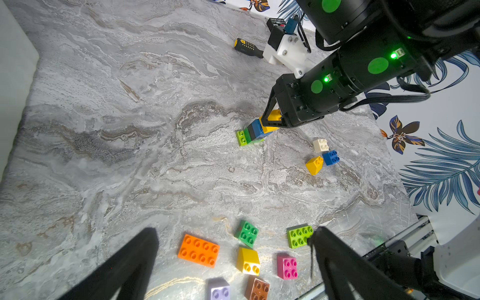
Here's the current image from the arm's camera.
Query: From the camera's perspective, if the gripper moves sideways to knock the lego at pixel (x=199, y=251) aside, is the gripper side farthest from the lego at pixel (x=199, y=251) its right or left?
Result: Right.
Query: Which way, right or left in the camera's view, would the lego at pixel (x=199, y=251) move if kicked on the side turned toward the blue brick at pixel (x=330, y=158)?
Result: Left.
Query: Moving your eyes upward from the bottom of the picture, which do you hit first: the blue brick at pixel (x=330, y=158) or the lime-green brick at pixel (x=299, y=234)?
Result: The lime-green brick.
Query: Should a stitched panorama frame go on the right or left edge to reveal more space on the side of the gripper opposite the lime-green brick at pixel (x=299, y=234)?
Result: Left.
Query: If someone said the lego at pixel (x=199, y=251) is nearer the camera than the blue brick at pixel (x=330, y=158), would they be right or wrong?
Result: Right.
